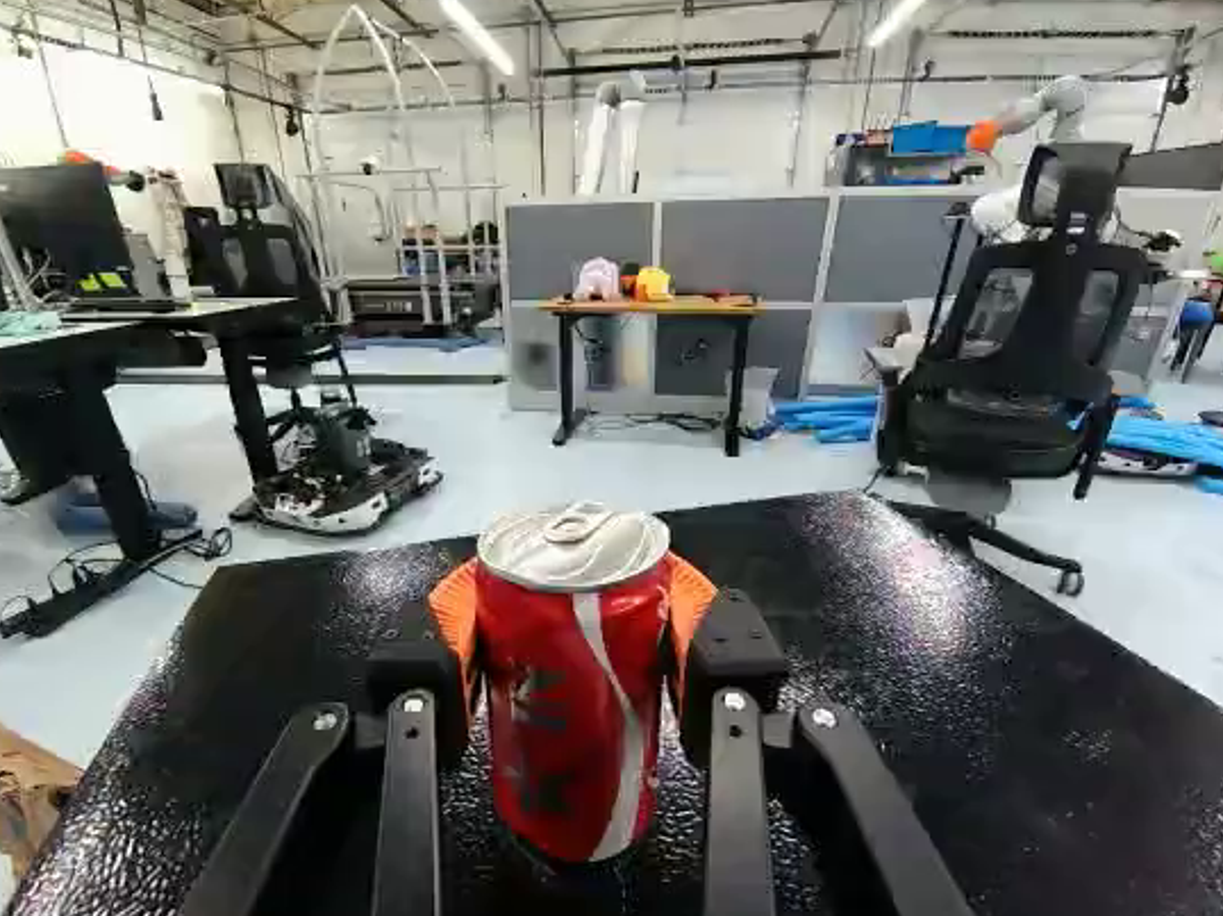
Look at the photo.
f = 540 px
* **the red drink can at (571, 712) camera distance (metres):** 0.148
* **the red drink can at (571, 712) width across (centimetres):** 4.9
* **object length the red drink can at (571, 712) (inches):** 4.4
